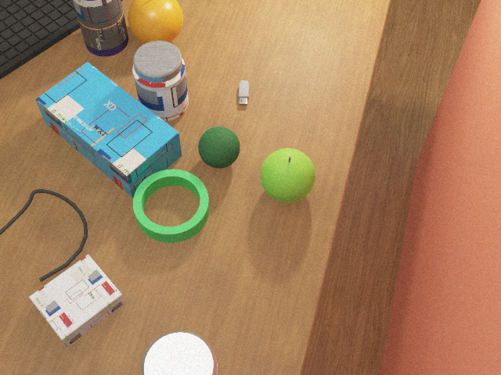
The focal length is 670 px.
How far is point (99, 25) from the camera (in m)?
0.97
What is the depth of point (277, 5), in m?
1.09
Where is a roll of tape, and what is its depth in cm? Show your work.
Location: (165, 181)
Opposite edges: (133, 206), (208, 206)
Apparent size = 208 - 133 = 75 px
Real size: about 9.7 cm
Depth = focal length * real size / apparent size = 670 * 9.7 / 75 = 86.7 cm
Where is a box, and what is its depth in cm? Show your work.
Location: (109, 127)
Opposite edges: (59, 83), (161, 170)
Apparent size = sqrt((161 - 59)^2 + (170 - 83)^2) = 134 px
Real size: about 19.0 cm
Depth = focal length * real size / apparent size = 670 * 19.0 / 134 = 95.0 cm
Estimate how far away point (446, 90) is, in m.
1.45
